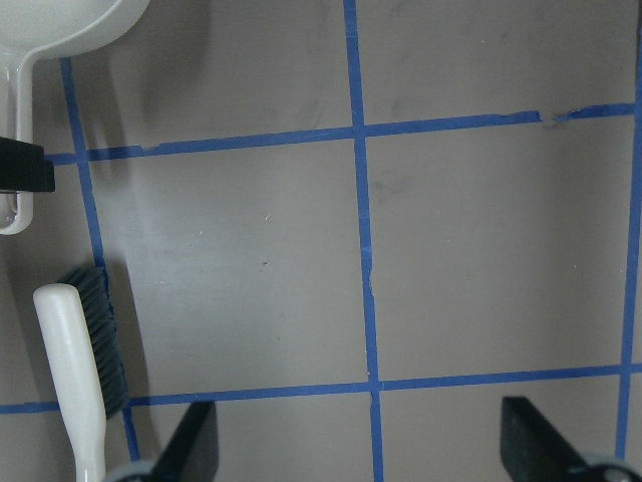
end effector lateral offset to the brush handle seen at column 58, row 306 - 9.0 inches left
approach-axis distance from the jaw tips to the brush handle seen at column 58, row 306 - 8.4 inches
